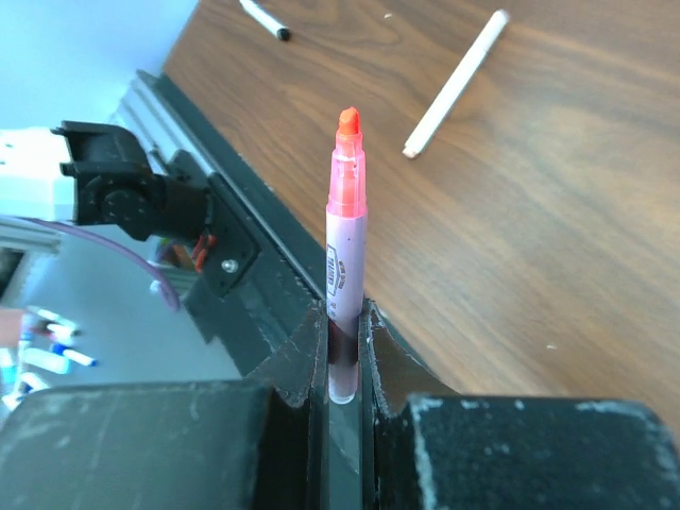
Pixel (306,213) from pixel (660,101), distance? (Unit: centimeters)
27.5 cm
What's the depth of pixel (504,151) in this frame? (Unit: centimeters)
Roughly 29.8 cm.
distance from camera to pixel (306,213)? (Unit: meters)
It's roughly 0.394 m from the lens.
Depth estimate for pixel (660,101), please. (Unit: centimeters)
Roughly 25.0 cm.
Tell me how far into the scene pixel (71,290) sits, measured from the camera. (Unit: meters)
Its depth is about 0.615 m.
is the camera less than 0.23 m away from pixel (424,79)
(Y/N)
N
